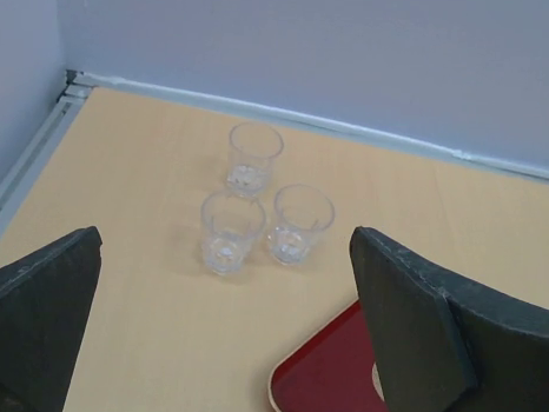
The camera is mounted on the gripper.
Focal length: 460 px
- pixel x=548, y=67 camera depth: 616 millimetres.
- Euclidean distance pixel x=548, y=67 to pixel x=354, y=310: 424 millimetres.
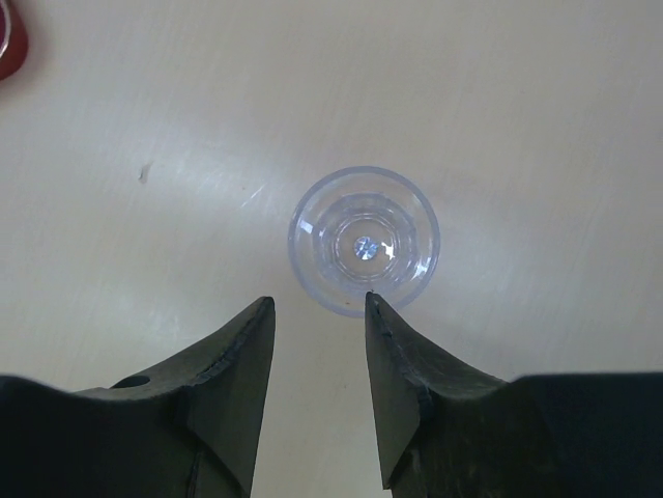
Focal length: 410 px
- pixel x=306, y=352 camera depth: 243 millimetres.
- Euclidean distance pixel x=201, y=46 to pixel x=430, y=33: 142 millimetres.
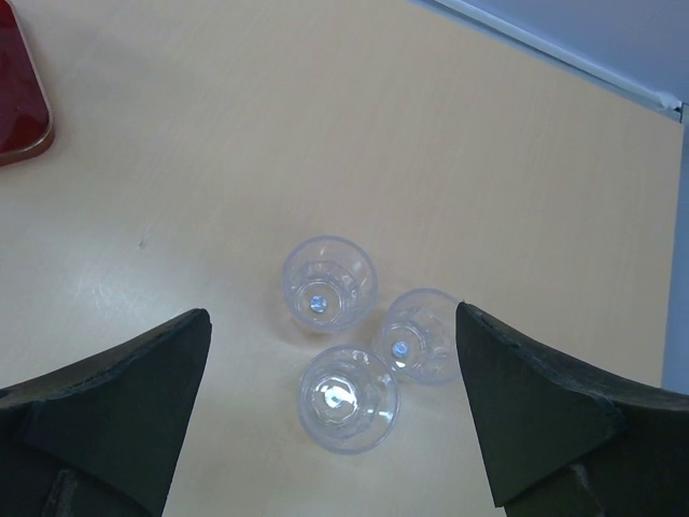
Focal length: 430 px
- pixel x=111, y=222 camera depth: 335 millimetres.
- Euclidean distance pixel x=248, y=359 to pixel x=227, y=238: 99 millimetres.
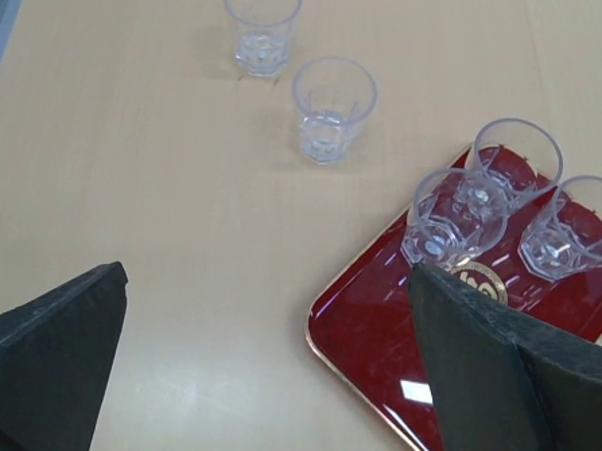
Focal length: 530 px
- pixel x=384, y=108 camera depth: 471 millimetres.
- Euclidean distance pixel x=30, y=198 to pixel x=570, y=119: 473 millimetres.
